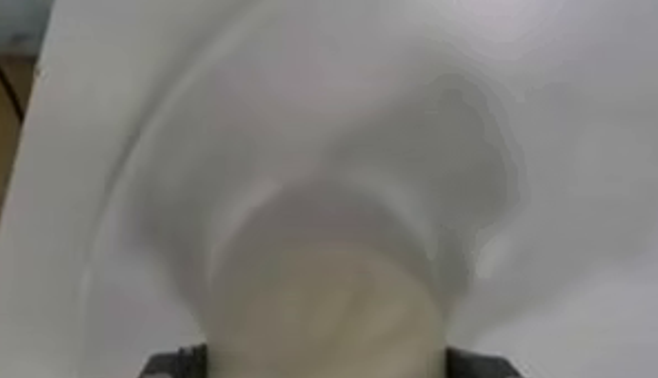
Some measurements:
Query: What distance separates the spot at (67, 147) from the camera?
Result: Roughly 10.0 inches.
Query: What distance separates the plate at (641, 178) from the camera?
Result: Roughly 9.6 inches.
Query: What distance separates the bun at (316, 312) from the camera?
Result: Roughly 9.1 inches.
